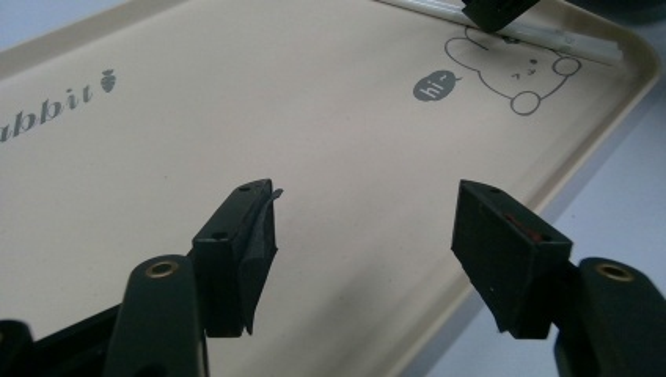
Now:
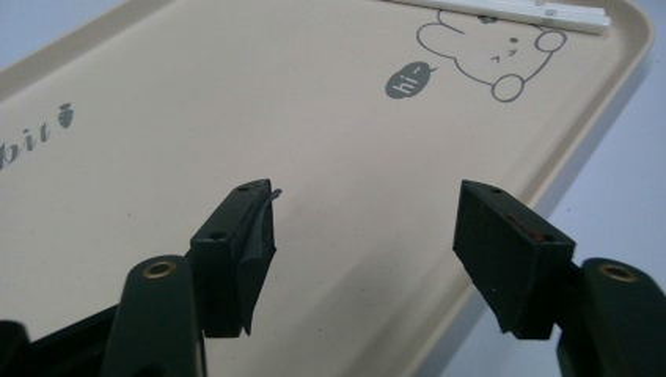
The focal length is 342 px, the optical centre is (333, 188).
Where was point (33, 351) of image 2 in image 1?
on the gripper
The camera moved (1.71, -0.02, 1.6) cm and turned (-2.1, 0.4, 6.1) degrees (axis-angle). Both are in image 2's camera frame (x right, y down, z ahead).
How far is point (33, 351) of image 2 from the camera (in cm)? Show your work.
Same point in image 1: it moves with the camera, so can't triangulate
Estimated depth ≈ 6.0 cm
